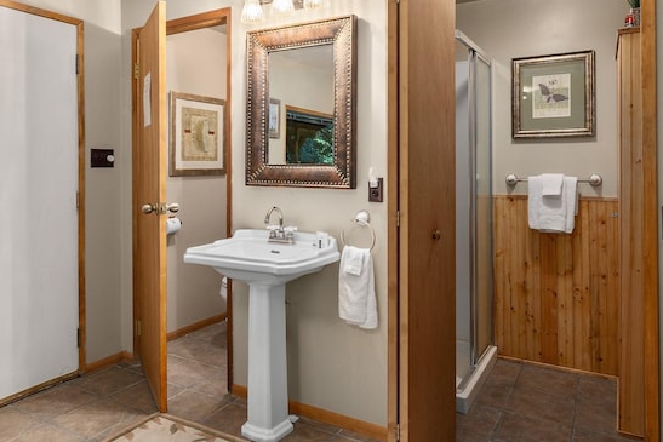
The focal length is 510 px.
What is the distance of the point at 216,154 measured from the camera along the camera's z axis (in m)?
4.23

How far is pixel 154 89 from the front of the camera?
267 cm

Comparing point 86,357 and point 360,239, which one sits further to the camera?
point 86,357

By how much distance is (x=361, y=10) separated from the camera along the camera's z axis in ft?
8.09

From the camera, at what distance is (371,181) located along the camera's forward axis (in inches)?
97.0

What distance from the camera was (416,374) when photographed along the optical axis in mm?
1952

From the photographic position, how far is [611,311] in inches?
133

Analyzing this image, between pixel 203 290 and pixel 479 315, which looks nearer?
pixel 479 315

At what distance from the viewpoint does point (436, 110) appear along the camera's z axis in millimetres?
2102

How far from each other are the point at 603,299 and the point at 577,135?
3.56 feet

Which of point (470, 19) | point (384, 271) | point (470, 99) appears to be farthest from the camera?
point (470, 19)

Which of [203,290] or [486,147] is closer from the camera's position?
[486,147]

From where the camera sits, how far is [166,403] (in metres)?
2.74

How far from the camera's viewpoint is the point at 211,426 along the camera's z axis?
2.59 m

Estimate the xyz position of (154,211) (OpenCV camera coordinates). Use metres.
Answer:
(-0.93, -0.05, 2.65)

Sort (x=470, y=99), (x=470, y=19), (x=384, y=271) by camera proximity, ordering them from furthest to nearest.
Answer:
(x=470, y=19) > (x=470, y=99) > (x=384, y=271)

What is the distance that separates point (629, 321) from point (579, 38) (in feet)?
6.23

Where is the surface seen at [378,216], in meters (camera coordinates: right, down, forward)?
(0.23, -0.02, 2.47)

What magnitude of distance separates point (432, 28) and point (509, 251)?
6.80ft

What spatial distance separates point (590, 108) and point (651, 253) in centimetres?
199

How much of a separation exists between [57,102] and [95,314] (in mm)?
1346

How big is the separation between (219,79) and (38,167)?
1.78 m

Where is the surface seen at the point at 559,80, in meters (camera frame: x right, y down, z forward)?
(1.51, -0.94, 3.45)
